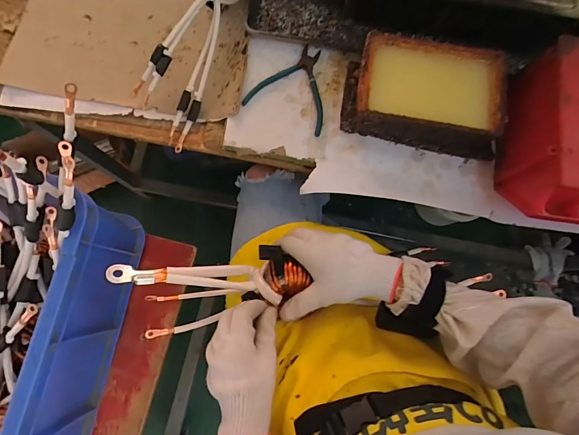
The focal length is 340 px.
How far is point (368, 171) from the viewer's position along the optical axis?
0.514 metres

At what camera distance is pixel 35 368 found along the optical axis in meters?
0.364

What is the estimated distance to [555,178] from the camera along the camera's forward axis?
40.5 centimetres

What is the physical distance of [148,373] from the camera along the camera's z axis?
0.554 metres

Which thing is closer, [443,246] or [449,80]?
[449,80]

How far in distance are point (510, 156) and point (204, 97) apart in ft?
1.563

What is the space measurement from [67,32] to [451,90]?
0.630 meters

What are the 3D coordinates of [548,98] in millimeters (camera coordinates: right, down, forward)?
(334, -153, 443)

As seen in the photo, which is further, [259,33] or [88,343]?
[259,33]

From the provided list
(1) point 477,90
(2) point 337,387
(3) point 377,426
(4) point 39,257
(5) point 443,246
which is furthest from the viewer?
(5) point 443,246

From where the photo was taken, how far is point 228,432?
1.201 ft

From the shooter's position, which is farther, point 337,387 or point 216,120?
point 216,120

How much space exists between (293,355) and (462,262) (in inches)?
47.59

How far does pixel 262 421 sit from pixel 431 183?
0.395 m

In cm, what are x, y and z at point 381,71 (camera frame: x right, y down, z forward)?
(13.3, -21.1, 49.7)

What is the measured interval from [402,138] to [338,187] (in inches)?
5.09

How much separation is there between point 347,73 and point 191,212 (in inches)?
37.61

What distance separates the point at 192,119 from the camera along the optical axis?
1.803 ft

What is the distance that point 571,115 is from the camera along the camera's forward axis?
43.1cm

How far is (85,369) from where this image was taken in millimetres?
503

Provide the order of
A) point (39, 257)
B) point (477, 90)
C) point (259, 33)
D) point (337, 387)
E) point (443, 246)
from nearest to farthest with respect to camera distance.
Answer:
1. point (337, 387)
2. point (39, 257)
3. point (477, 90)
4. point (259, 33)
5. point (443, 246)

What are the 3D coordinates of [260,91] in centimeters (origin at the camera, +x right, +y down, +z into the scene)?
(-4.5, -19.7, 54.0)

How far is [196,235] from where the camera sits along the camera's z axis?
1.373 meters
